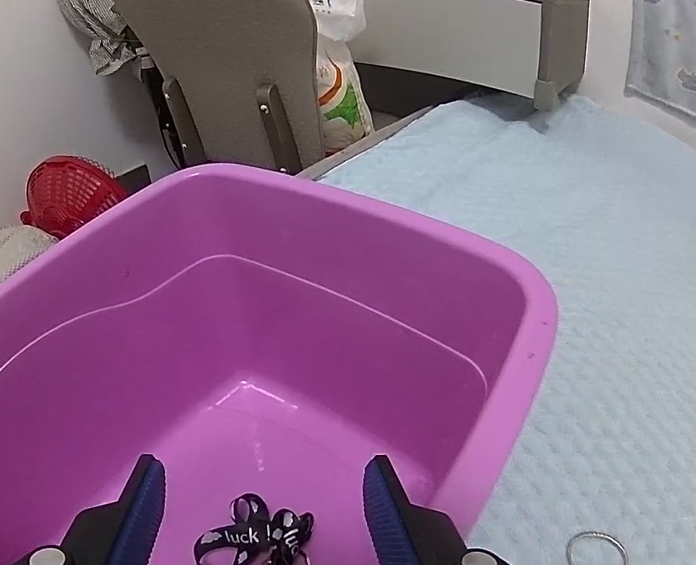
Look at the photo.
the spot at pixel (223, 347) depth value: 14.6 inches
the spot at pixel (565, 481) range from camera: 12.6 inches
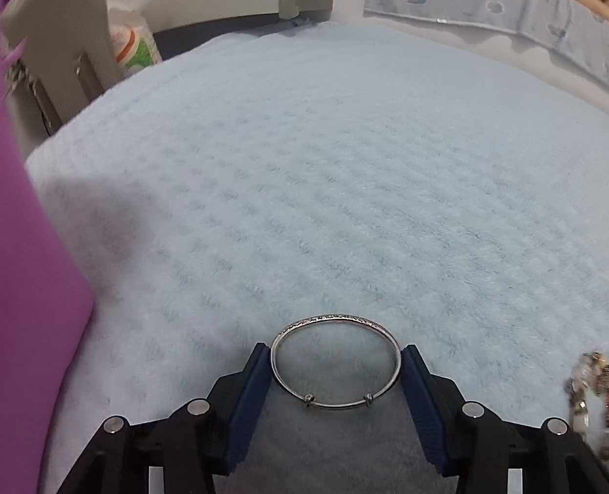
the spot at pixel (139, 123) depth value: 11.0 inches
the spot at pixel (542, 87) range from camera: 21.9 inches
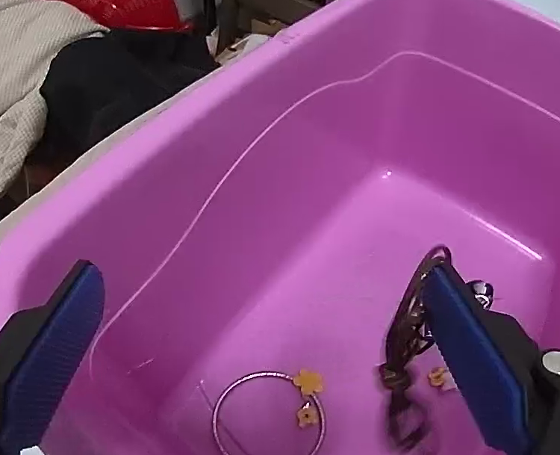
the spot at pixel (206, 300) depth value: 10.2 inches
the spot at pixel (109, 51) range from camera: 25.5 inches
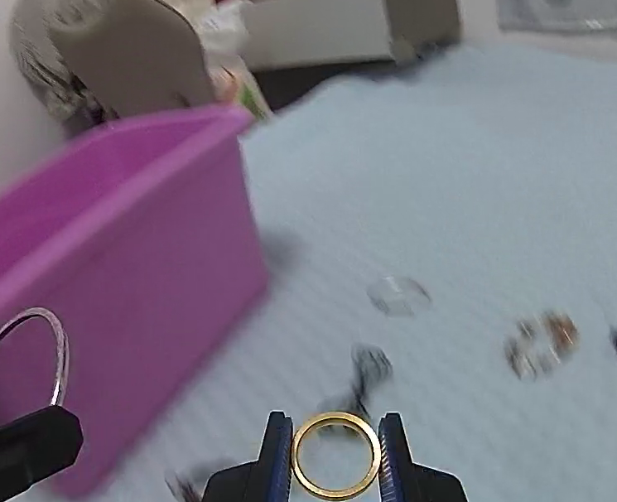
the spot at pixel (81, 49) depth value: 39.7 inches
the spot at pixel (26, 430) range from camera: 4.5 inches
